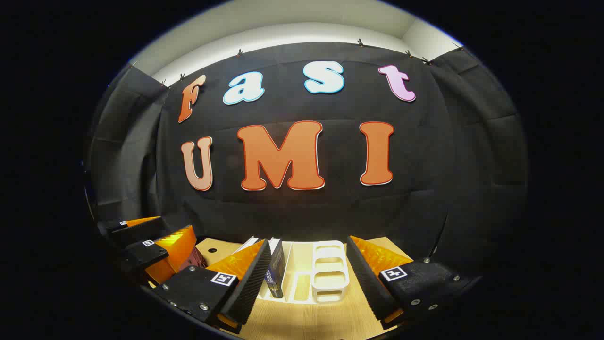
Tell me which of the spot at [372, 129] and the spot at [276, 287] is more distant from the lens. the spot at [372, 129]
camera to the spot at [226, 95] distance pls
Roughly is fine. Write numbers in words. six hundred fifteen millimetres
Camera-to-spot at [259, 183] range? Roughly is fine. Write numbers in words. six hundred thirty millimetres
